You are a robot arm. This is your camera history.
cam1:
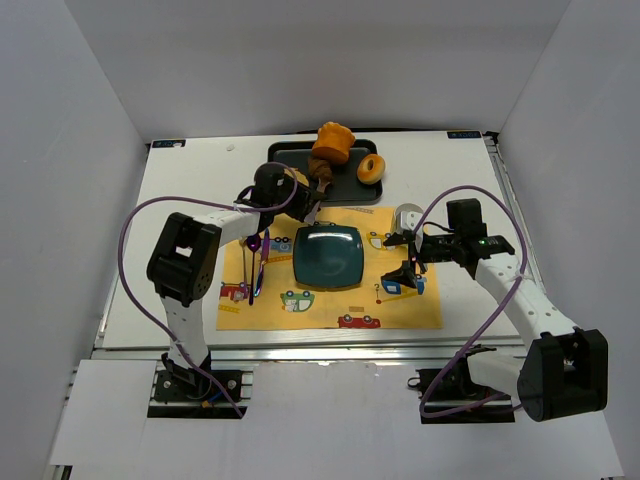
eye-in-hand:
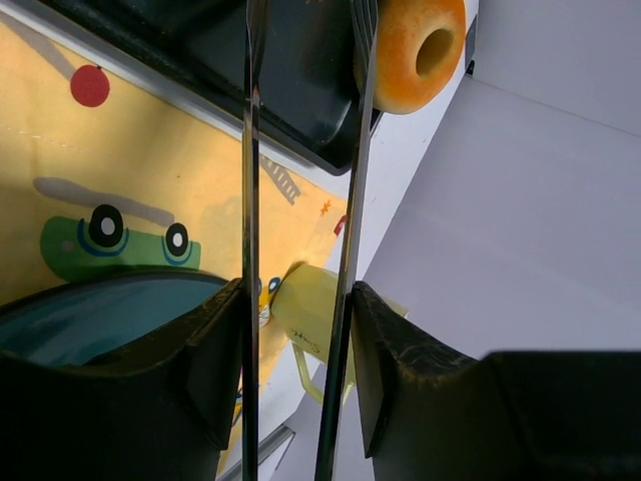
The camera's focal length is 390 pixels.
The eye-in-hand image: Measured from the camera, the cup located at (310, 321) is 0.35 m away.
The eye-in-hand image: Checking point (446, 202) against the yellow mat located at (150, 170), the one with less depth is the yellow mat located at (150, 170).
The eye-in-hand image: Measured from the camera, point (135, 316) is 0.18 m away.
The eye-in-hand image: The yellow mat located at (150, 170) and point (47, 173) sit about 0.04 m from each other.
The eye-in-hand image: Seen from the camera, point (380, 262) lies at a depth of 0.74 m.
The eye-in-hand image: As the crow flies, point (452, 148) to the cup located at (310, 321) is 0.49 m.
